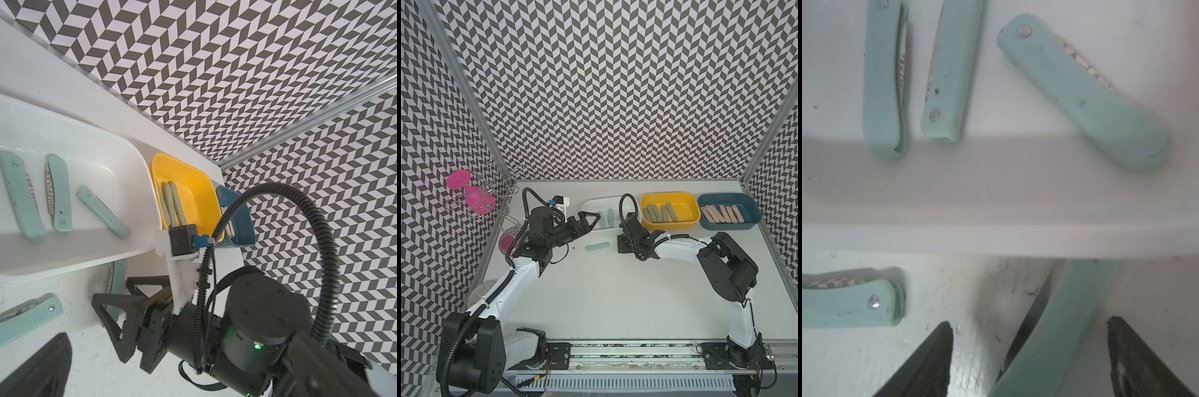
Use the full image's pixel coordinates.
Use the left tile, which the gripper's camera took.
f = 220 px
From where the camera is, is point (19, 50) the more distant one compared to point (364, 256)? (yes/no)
no
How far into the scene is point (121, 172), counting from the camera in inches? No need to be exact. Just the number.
15
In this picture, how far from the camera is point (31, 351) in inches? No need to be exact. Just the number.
8
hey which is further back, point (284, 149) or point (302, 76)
point (284, 149)
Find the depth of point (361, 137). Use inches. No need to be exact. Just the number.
30
